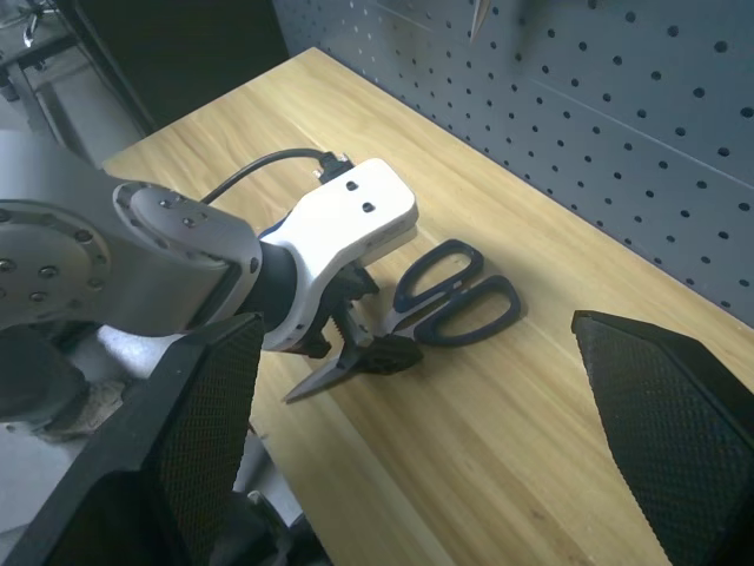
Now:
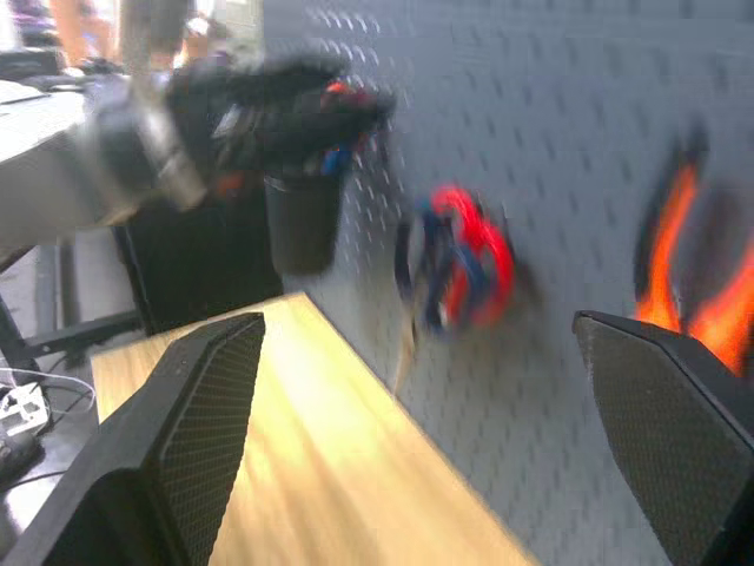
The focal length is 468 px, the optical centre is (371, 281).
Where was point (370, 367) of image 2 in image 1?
[406, 99]
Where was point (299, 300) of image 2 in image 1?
[306, 52]
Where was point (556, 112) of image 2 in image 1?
out of view
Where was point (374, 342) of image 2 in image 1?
[406, 62]
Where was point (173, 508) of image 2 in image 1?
on the gripper
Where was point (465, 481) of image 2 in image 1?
[539, 187]
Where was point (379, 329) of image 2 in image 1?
[411, 39]
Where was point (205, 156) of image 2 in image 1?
out of view
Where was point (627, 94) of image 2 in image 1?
out of view
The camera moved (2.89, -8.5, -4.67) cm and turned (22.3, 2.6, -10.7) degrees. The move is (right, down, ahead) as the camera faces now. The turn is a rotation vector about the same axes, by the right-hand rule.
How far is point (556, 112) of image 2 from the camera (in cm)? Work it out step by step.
In image 1: out of view, so can't triangulate
Estimated depth: about 24.5 cm
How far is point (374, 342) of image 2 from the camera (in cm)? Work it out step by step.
In image 1: (406, 62)
Lens distortion: small
Corrected for the turn = (406, 62) rotated by (-22.3, -2.6, 10.7) degrees = (403, 265)
Parallax in y = 265 - 342 = -77 px
Pixels from centre = 265 - 281 = -16 px
Depth = (focal length * move down - pixels from centre * move ahead) / parallax = (468 * (-8.5) - (-16) * (-4.67)) / (-77) = (-3978 - 74.72) / (-77) = -4052.72 / (-77) = 52.6 cm
